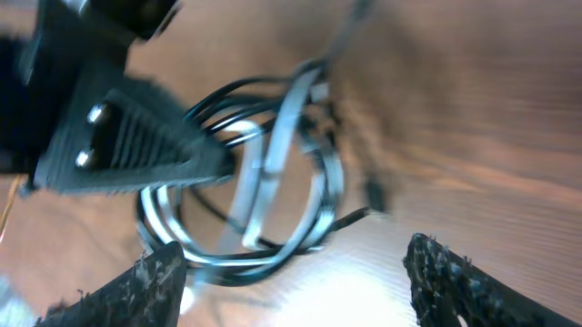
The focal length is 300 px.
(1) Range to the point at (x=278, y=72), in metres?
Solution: Around 0.393 metres.
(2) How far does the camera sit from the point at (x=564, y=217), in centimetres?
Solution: About 22.9 centimetres.
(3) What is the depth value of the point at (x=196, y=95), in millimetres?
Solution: Somewhere near 465 millimetres.
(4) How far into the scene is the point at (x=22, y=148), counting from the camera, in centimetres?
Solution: Looks like 13.1 centimetres.
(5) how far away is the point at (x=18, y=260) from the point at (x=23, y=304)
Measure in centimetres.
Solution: Estimated: 10.6 centimetres.
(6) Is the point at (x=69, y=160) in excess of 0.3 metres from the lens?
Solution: no
